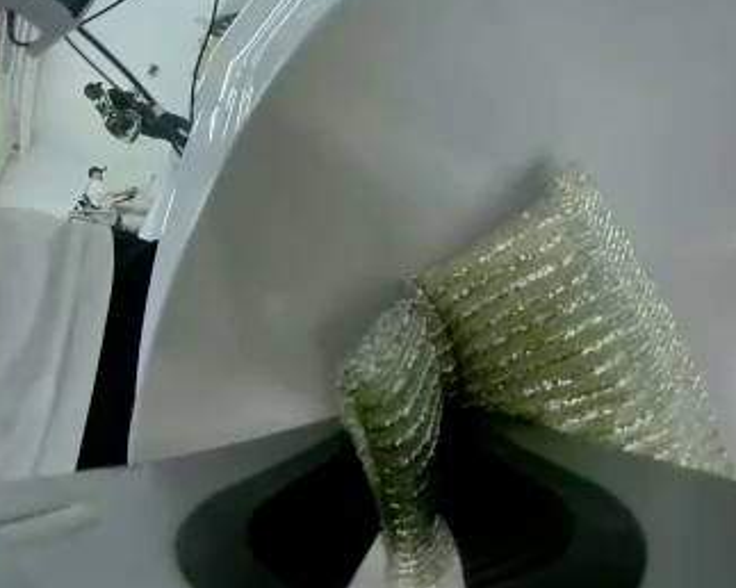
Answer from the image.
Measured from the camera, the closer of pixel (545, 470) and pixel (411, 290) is pixel (545, 470).
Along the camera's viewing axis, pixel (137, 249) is 31.7 cm out.
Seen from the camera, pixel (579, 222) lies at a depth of 8.7 cm.
